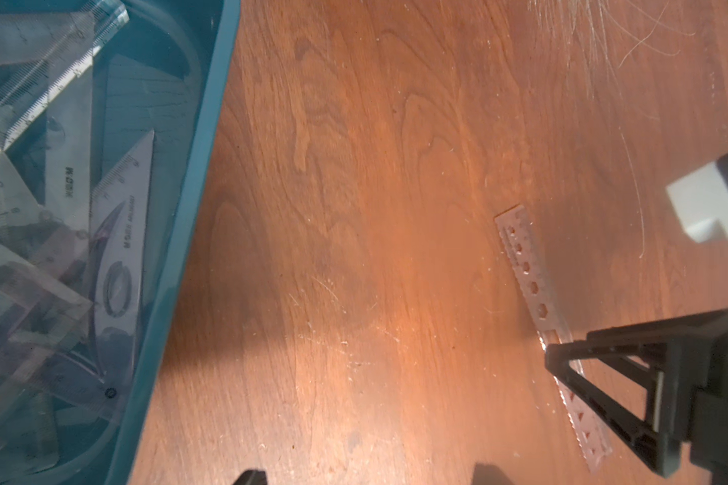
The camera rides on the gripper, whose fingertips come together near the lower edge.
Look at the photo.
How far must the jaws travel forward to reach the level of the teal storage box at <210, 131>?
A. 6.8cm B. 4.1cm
A
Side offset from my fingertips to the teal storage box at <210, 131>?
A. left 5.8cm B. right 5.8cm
A
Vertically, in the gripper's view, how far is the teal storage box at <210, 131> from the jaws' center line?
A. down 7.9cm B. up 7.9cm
B
